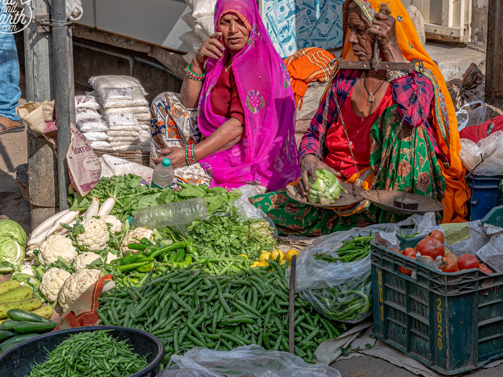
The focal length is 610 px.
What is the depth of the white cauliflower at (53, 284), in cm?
355.3
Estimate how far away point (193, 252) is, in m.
3.727
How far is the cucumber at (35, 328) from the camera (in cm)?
310.2
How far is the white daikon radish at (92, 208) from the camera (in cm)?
409.4
